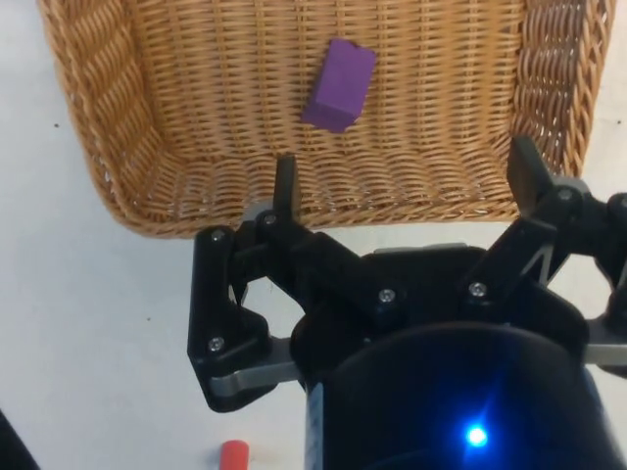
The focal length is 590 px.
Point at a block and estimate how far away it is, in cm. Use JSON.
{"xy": [334, 108], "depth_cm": 36.4}
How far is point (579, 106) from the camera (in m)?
0.34
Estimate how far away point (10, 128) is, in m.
0.41
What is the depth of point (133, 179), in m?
0.38
